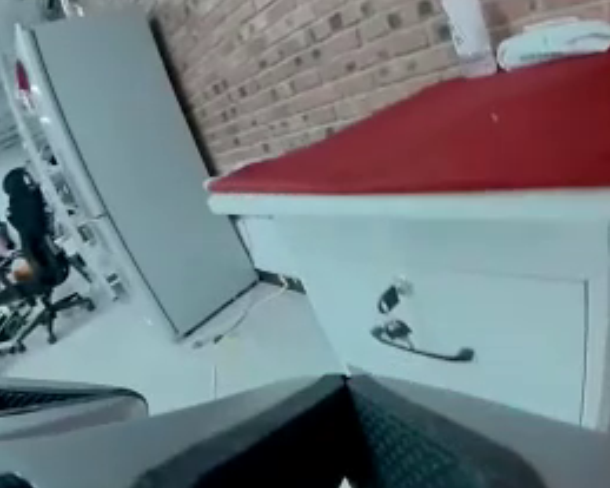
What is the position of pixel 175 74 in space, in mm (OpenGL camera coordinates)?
(-636, 795, -1538)

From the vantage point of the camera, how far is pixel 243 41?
1.099 meters

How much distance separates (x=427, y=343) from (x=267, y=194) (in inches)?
8.38

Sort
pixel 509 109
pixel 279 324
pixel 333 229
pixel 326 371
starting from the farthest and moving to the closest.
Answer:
pixel 279 324
pixel 326 371
pixel 333 229
pixel 509 109

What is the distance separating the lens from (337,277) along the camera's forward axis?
0.384m

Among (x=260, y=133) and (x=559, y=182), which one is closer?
(x=559, y=182)

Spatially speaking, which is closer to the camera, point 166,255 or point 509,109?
point 509,109

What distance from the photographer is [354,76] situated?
2.852ft

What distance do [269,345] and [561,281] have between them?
127.7cm

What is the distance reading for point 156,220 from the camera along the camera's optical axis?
151.9cm

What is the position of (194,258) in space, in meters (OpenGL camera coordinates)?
(-0.520, -0.071, -1.650)

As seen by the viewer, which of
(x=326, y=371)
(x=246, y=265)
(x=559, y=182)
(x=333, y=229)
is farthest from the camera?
(x=246, y=265)

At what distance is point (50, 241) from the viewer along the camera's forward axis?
227.6 centimetres

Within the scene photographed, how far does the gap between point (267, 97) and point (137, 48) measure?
73.2 centimetres

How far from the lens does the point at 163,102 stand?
1.471m

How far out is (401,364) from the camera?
39.2cm

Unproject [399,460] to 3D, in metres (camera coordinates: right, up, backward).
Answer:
(0.021, -0.052, -0.077)

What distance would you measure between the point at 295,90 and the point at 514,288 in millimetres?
992

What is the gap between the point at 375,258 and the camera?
12.72 inches

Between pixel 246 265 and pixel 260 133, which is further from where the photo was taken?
pixel 246 265

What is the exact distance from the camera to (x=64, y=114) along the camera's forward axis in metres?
1.220

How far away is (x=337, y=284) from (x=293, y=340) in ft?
3.346

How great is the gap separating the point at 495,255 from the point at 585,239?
0.211 feet
